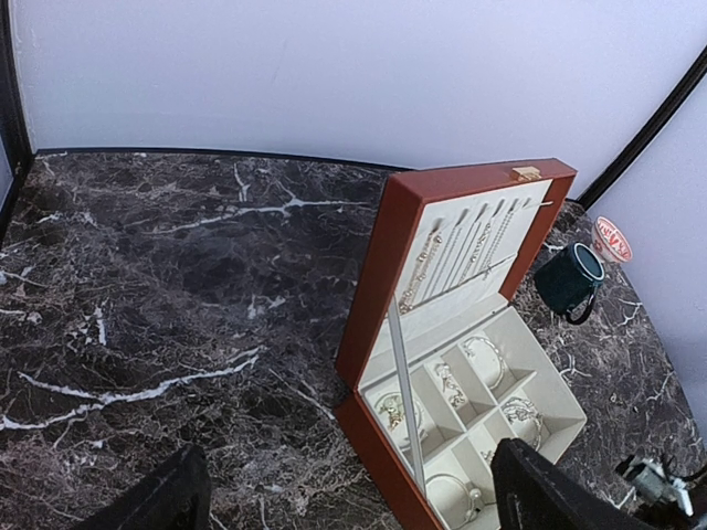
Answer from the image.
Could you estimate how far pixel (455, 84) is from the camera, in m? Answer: Approximately 0.503 metres.
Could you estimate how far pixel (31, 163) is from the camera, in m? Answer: Approximately 0.361 metres.
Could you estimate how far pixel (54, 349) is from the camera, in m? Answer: Approximately 0.263 metres.
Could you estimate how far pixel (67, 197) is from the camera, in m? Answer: Approximately 0.353 metres.
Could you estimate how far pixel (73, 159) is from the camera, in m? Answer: Approximately 0.385 metres.
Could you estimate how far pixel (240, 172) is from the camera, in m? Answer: Approximately 0.468 metres.
